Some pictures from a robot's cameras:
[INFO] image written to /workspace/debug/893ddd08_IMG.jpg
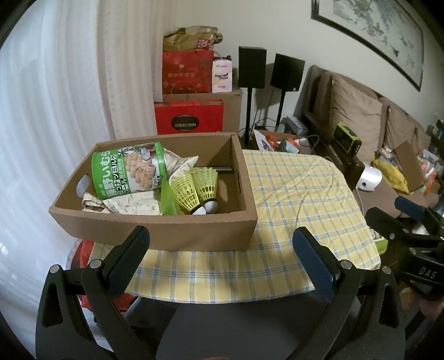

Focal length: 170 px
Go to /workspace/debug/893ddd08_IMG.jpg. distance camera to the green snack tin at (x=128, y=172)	11 inches
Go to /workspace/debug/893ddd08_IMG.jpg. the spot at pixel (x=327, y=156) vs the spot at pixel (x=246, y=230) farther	the spot at pixel (x=327, y=156)
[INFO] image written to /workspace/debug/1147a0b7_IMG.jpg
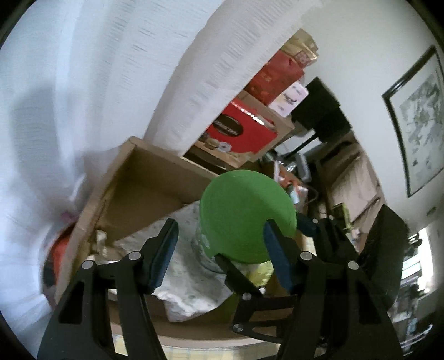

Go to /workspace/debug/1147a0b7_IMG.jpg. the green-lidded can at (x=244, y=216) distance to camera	6 inches
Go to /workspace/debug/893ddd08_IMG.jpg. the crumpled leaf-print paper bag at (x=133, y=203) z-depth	11 inches
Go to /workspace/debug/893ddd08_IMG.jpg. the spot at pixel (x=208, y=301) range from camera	8 inches
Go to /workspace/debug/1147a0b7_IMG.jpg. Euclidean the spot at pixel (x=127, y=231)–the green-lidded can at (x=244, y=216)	7 inches
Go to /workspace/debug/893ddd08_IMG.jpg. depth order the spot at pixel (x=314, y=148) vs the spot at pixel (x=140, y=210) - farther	the spot at pixel (x=314, y=148)
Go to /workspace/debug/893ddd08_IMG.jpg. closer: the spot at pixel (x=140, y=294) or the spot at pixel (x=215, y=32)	the spot at pixel (x=140, y=294)
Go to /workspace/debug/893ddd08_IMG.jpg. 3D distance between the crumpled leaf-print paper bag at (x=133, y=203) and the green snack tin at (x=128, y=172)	2 inches
